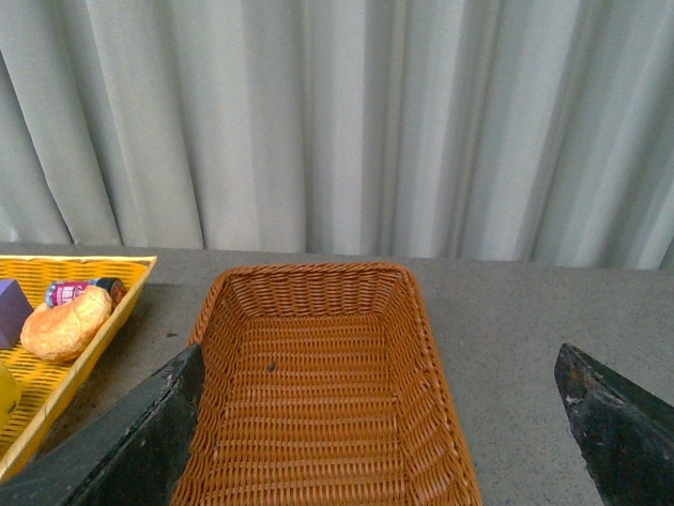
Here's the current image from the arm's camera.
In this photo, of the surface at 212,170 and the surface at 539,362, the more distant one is the surface at 212,170.
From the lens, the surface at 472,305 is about 57.8 centimeters away.
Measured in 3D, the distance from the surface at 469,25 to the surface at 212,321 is 47.2 centimeters.
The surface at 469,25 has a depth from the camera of 53.0 centimeters.
